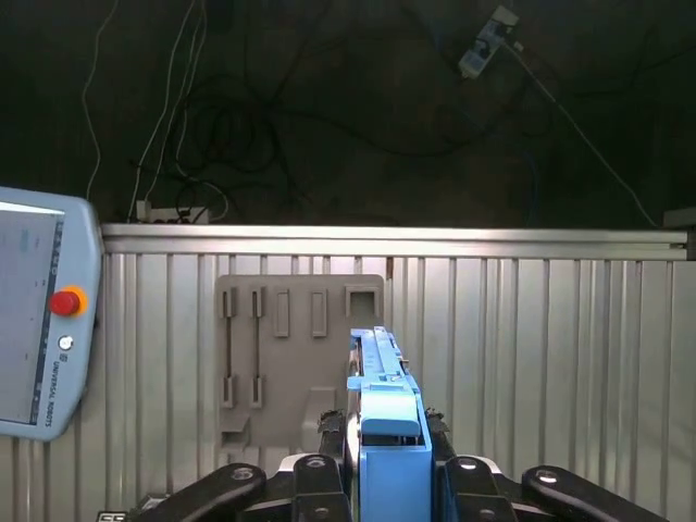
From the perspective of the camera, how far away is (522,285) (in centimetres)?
54.5

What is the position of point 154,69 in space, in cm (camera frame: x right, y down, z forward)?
(-62.3, -63.7, 137.7)

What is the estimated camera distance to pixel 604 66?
1.36 metres

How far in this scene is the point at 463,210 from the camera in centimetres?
137.8

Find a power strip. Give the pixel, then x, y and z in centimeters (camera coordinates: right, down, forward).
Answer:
(484, 49), at (43.1, -68.4, 134.6)

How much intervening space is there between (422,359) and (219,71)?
1.22 m

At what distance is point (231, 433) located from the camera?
1.698ft

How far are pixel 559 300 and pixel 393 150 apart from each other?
929 mm

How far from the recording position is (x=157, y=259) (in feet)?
1.78

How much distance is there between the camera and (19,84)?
4.564 ft

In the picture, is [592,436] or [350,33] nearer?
[592,436]

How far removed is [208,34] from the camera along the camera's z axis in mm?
1367

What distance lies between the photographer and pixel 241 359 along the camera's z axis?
1.758ft

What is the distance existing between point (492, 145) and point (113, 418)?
1.26 meters

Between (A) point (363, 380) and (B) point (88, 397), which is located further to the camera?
(B) point (88, 397)

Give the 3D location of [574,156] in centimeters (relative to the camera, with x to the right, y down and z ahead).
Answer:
(72.9, -35.4, 137.1)

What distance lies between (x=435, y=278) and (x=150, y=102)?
49.06 inches
